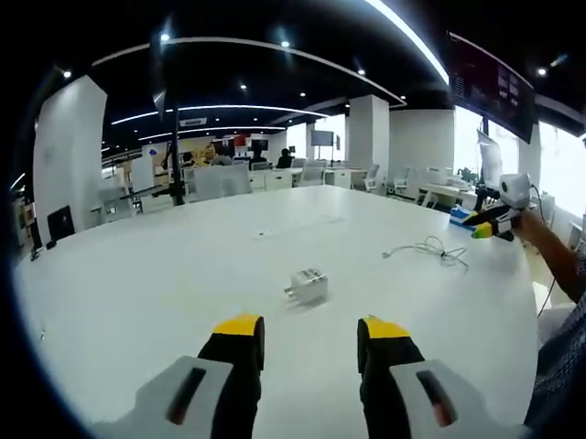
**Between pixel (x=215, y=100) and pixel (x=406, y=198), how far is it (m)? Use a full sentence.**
A straight line from pixel (x=406, y=198) to pixel (x=215, y=100) would be 5.140 meters long.

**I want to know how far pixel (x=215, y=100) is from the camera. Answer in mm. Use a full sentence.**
In this image, the depth of pixel (x=215, y=100) is roughly 3704 millimeters.

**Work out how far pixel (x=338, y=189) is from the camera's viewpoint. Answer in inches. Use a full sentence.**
Measured from the camera, pixel (x=338, y=189) is 44.7 inches away.

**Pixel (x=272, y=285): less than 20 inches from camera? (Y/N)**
Y

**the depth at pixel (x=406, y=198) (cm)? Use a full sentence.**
In camera coordinates, pixel (x=406, y=198) has a depth of 377.7 centimeters.

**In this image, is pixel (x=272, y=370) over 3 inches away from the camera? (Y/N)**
Y

